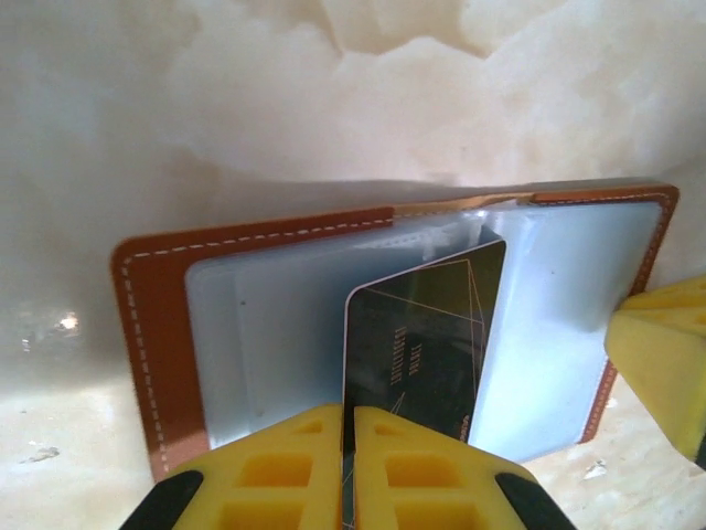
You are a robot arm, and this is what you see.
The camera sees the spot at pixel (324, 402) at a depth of 4.5 in.
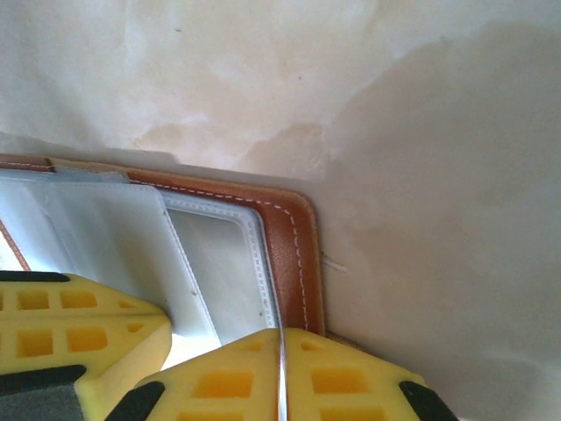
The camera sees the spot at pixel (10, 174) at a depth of 5.3 in.
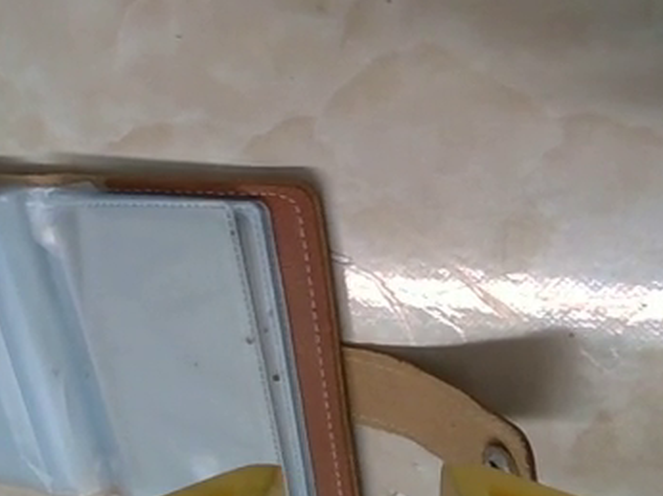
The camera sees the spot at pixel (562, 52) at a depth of 5.2 in.
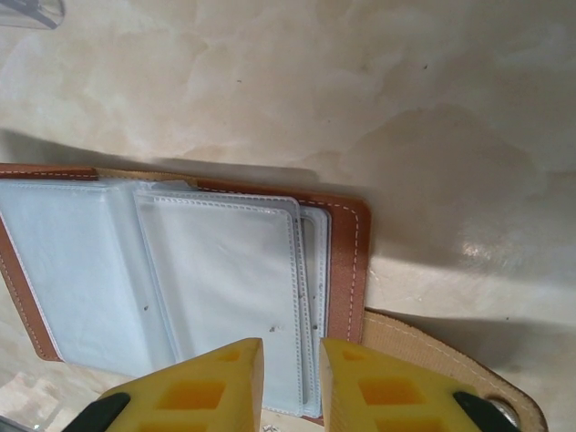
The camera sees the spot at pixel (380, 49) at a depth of 3.4 in.
